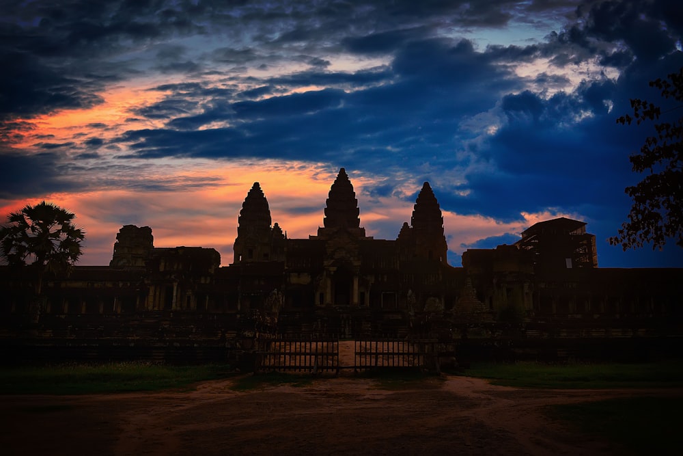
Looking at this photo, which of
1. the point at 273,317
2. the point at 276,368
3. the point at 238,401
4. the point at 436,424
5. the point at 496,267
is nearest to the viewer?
the point at 436,424

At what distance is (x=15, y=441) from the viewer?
9.58m

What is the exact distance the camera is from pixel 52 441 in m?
9.69

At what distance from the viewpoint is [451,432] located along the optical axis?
10.3 meters

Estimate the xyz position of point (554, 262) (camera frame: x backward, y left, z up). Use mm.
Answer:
(-62250, -24946, -4071)

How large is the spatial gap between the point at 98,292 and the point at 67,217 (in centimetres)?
1782

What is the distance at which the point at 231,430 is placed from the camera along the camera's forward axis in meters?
10.7

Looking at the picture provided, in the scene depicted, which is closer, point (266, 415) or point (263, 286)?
point (266, 415)

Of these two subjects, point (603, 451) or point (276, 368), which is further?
point (276, 368)

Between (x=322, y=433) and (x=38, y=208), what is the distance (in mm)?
33929

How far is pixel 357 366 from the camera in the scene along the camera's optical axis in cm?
2039

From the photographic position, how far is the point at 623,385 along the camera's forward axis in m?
16.9

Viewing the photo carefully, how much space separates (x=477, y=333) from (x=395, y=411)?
17.1 meters

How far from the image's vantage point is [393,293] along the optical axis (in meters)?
49.7

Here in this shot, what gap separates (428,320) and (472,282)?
30.4 meters

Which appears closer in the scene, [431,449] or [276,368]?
[431,449]

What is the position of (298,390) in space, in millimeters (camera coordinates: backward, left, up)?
(-16453, 1319, -5022)

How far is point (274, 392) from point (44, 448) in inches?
300

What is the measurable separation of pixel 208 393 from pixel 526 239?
56.9 m

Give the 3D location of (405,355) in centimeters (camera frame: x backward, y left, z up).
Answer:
(-2378, -285, -570)

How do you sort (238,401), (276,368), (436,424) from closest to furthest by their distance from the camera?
(436,424) → (238,401) → (276,368)

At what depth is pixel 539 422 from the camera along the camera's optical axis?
1100cm

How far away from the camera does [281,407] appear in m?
13.2
